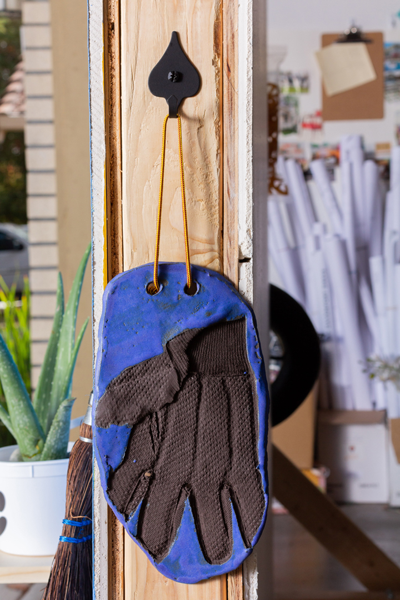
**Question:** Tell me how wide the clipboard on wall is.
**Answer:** approximately 0.22 meters

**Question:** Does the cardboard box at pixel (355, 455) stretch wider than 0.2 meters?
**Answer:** yep

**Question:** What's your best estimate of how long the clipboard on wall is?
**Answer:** approximately 0.33 meters

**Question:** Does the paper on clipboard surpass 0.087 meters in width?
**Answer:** yep

